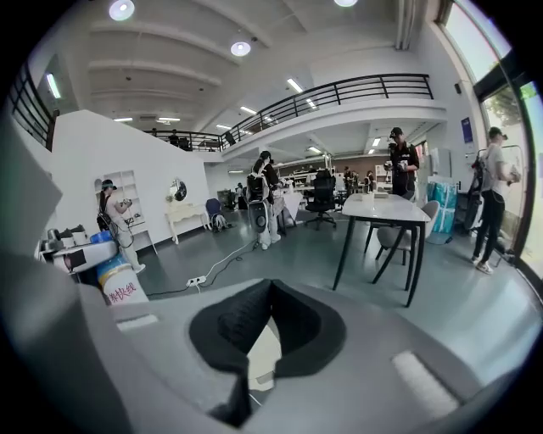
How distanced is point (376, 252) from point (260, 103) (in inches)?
321.21

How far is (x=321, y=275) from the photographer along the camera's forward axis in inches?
49.09

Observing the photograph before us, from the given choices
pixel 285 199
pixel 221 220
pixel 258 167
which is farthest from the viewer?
pixel 221 220

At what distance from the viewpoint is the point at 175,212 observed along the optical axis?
2539 mm

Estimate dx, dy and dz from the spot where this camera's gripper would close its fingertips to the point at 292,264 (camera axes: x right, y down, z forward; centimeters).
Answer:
(24.8, 55.0, 141.3)

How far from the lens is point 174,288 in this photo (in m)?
1.19

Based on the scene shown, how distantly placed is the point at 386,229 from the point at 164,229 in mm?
4182

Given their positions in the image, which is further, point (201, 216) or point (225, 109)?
point (225, 109)

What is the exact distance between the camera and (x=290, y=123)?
3.19 meters

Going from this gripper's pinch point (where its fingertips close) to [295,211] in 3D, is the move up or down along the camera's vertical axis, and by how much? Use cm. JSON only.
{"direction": "up", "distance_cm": 14.5}

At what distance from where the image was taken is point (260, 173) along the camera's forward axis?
1.77 meters

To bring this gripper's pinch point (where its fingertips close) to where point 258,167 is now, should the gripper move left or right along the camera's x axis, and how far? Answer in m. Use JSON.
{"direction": "left", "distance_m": 0.202}

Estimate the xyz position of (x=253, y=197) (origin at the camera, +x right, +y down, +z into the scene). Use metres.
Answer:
(-0.282, -0.278, 1.816)

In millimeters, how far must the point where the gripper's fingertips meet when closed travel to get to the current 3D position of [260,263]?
1645

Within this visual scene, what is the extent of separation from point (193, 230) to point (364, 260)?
4003 millimetres

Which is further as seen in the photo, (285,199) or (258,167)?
(285,199)

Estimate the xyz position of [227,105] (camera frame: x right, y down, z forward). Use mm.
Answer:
(-2074, -5119, 4619)

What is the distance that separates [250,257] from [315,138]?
4.72 metres

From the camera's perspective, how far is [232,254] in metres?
1.93

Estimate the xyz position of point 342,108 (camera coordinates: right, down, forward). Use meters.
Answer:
(1.690, -2.640, 2.325)

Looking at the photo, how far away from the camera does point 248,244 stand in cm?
223.5

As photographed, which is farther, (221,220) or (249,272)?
(221,220)

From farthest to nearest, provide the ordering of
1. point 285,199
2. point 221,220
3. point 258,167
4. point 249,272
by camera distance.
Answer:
point 221,220 > point 285,199 > point 258,167 > point 249,272

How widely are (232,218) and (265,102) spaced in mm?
6446

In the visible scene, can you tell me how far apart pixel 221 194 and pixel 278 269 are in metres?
6.33

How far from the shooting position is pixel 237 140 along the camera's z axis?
5316mm

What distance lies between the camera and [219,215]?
124.96 inches
